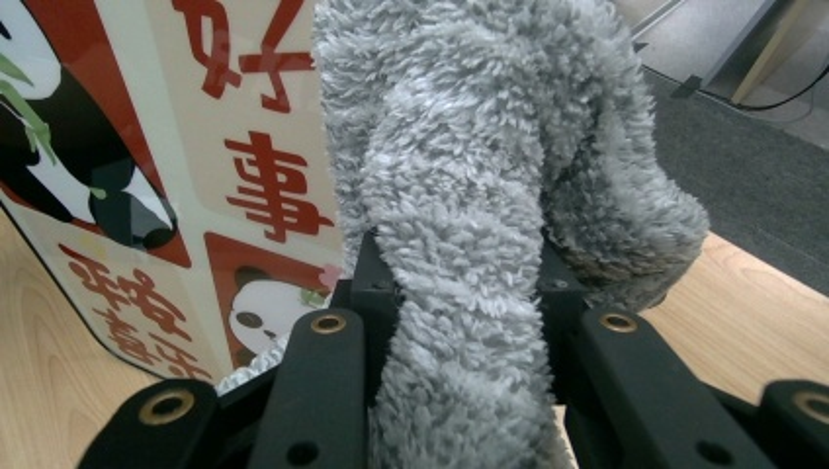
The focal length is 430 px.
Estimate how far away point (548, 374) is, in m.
0.078
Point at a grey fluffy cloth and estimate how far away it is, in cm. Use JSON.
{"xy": [487, 102], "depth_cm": 7.7}
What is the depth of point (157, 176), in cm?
18.6
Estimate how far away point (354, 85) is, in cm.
8.5
